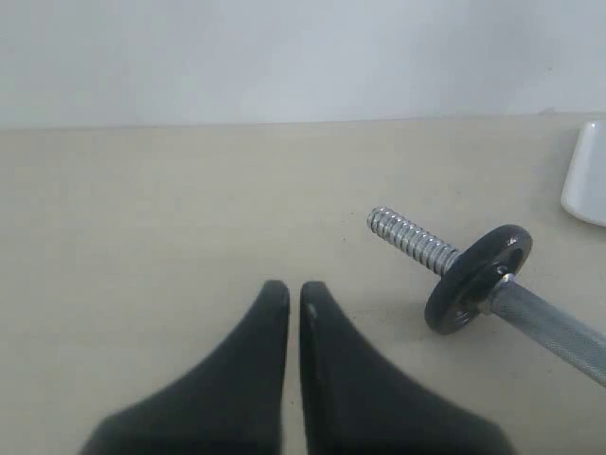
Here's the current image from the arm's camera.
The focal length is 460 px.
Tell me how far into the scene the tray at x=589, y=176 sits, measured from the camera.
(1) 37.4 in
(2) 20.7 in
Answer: 2
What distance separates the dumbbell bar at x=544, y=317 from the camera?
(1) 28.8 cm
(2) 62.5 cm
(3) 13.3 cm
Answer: 1
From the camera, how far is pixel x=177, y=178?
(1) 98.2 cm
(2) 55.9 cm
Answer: 2
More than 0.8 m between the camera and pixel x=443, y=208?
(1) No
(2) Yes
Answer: 1
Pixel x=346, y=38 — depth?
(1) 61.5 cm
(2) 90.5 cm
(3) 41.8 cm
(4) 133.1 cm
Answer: 1
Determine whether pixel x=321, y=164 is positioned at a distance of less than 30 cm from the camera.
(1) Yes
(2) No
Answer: 2
